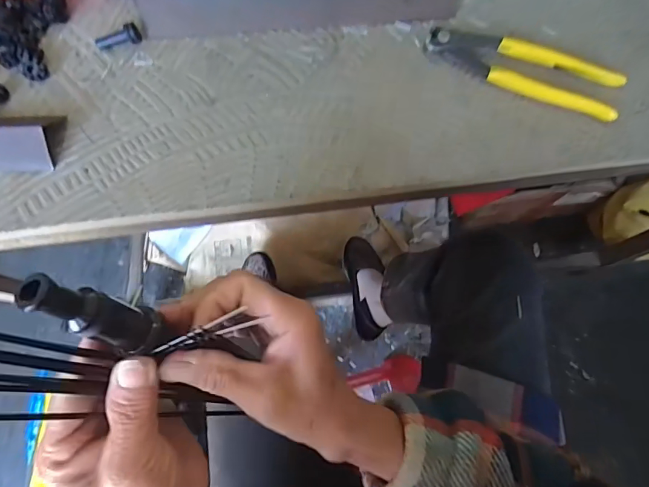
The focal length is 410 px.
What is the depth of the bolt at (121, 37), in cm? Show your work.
Edge pixels: (95, 45), (140, 31)
True span across the line of sight: about 4.1 cm
Apparent span = sqrt((140 - 95)^2 + (45 - 31)^2) = 47 px
Depth = focal length * true span / apparent span = 410 * 4.1 / 47 = 35.8 cm
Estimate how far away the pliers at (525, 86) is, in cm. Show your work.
Edge pixels: (424, 49), (617, 111)
True span across the line of sight: about 17.2 cm
Apparent span = sqrt((617 - 424)^2 + (111 - 49)^2) = 203 px
Depth = focal length * true span / apparent span = 410 * 17.2 / 203 = 34.7 cm
